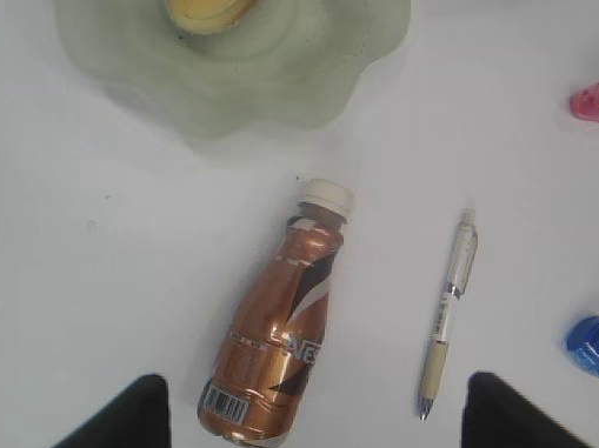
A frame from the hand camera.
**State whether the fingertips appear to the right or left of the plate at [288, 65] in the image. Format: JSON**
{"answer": "right"}

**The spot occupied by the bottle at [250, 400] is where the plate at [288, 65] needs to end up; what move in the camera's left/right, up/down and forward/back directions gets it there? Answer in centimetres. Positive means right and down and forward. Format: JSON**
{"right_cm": -2.0, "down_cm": 21.0, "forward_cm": -5.8}

